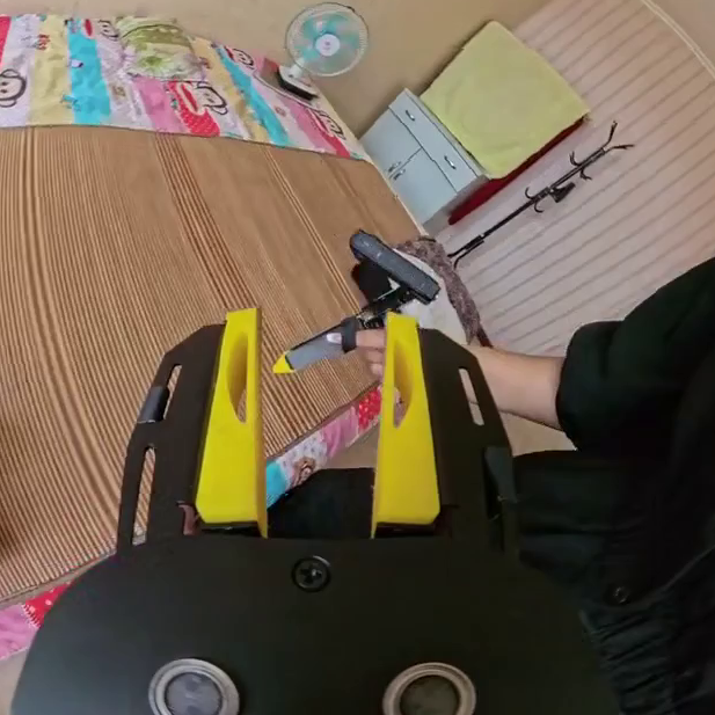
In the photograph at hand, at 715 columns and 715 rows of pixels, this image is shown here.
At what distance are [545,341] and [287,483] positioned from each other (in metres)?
2.846

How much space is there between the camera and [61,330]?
15.10 inches

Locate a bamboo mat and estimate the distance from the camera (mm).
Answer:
(79, 250), 438 mm

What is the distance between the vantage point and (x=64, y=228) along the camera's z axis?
1.383 feet

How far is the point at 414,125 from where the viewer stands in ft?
7.208

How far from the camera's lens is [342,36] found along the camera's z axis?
108.4cm

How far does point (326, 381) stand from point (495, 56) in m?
2.917

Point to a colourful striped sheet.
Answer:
(33,77)

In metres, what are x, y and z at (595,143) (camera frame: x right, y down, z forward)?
(1.964, -1.623, 1.850)

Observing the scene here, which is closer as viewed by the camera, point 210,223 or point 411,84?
point 210,223

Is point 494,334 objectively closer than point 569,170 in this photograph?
No

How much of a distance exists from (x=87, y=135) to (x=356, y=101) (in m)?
2.221

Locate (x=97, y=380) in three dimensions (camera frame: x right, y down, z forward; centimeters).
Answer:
(-40.1, 4.7, 40.7)

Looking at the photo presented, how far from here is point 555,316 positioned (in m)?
2.589

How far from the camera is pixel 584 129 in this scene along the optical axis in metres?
1.845

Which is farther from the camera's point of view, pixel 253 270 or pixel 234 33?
pixel 234 33

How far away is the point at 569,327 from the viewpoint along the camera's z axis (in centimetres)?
253.4

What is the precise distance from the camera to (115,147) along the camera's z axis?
548 millimetres

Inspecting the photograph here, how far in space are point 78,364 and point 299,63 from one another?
1.743 m

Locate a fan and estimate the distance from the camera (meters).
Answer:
(326, 42), 1.102 meters
